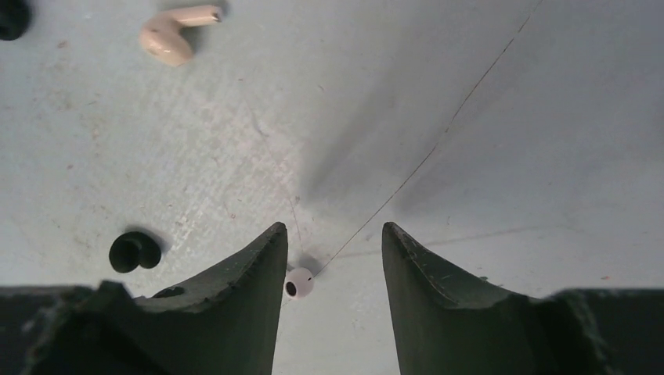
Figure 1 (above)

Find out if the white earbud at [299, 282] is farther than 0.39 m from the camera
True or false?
False.
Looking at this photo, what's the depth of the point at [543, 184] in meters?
0.137 m.
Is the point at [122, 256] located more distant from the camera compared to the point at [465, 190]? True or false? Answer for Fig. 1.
True.
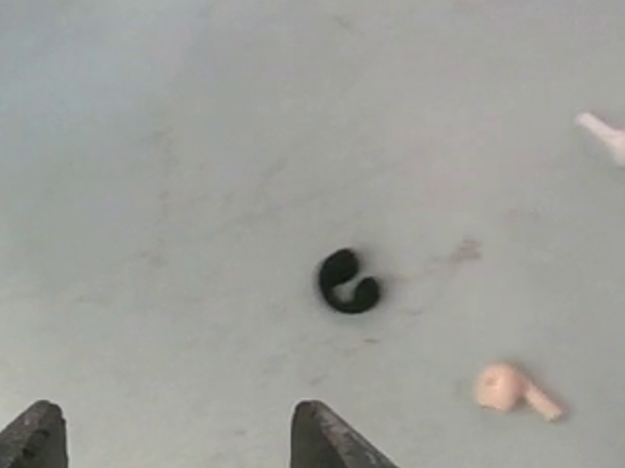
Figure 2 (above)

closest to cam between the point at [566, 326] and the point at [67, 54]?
The point at [566, 326].
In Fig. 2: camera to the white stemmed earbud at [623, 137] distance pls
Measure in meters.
0.368 m.
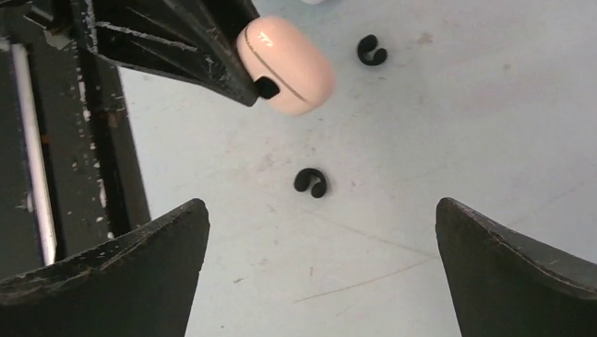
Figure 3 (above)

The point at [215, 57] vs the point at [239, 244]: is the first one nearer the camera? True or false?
True.
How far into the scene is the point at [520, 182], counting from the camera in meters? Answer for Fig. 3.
0.300 m.
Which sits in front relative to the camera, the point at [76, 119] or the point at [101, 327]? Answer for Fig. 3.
The point at [101, 327].
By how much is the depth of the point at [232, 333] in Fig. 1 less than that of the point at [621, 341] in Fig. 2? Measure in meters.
0.273 m.
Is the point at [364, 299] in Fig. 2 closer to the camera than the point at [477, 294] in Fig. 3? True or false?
False.
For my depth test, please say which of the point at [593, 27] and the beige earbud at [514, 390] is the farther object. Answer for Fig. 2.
The point at [593, 27].
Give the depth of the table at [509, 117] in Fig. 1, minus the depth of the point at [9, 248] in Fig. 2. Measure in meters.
-0.260 m.
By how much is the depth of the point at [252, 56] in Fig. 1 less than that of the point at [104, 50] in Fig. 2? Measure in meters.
0.295 m.
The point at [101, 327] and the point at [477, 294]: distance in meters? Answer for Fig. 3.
0.092 m.
